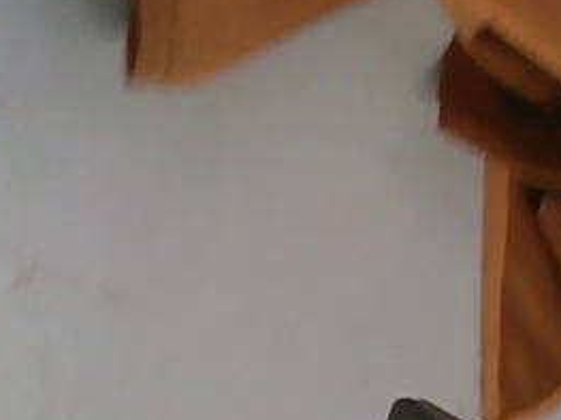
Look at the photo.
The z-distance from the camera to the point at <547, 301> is 337 mm.
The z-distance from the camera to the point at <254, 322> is 240 mm.
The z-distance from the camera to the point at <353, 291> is 265 mm.
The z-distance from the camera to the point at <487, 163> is 296 mm.
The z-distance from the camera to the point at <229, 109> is 220 mm.
